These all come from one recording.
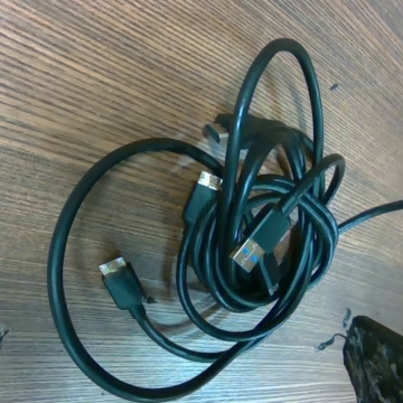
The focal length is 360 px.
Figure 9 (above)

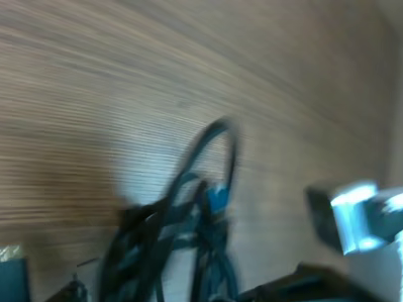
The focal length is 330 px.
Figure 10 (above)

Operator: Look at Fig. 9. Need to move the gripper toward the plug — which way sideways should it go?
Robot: left
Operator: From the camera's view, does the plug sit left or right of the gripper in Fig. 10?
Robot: left
